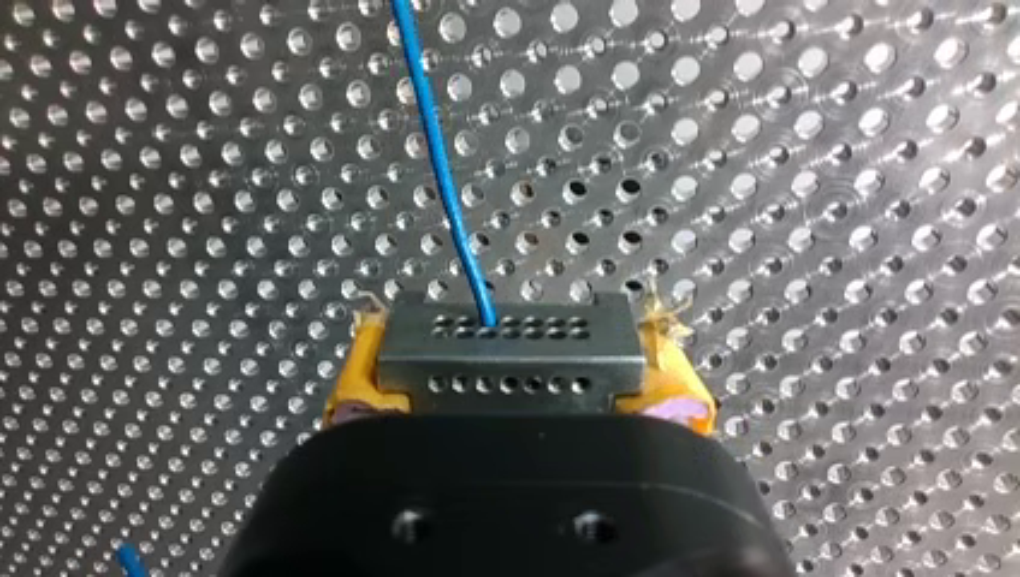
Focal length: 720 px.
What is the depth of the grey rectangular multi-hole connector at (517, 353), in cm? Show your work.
Actual size ≈ 4.2 cm
Edges: (381, 353), (641, 353)
Size in the image = 641 - 381 = 260 px
Depth = focal length × actual size / size in the image = 720 × 4.2 / 260 = 11.6 cm
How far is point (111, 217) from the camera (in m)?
0.323
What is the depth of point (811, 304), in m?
0.267
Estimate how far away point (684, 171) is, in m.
0.258
